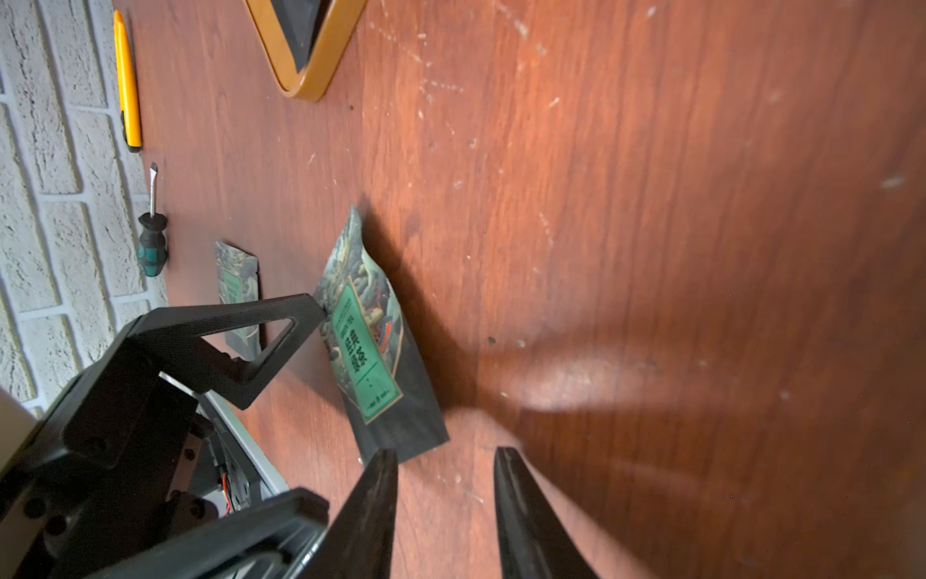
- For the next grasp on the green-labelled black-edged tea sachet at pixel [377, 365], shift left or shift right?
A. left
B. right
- A
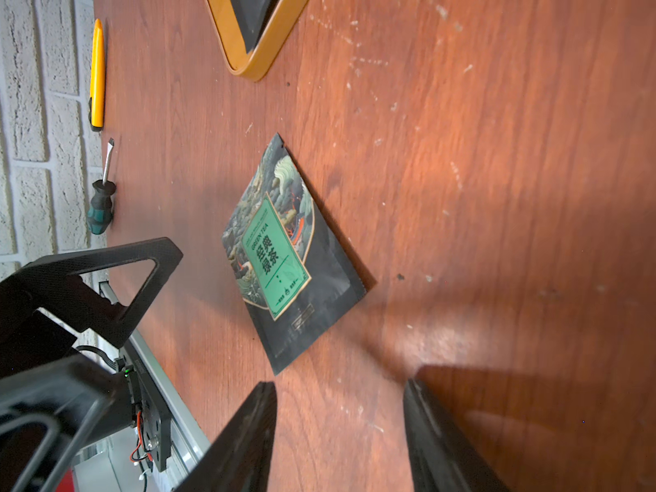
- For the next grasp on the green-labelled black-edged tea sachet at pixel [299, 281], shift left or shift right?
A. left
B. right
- A
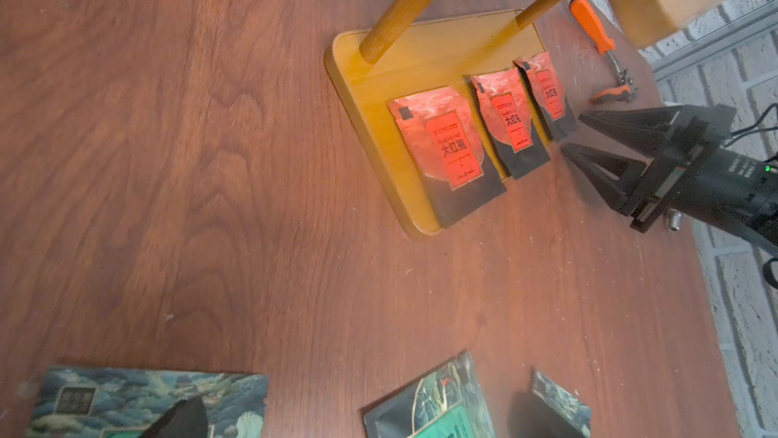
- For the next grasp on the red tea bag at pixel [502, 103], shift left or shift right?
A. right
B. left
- A
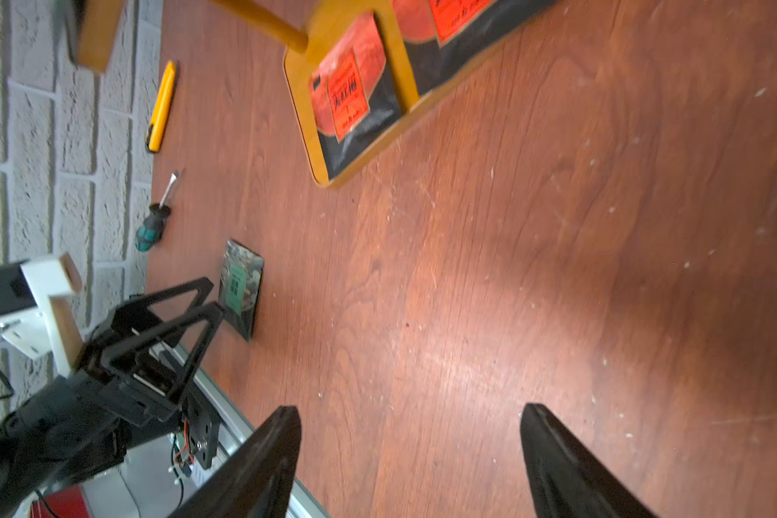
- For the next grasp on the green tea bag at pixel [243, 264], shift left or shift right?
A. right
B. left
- B
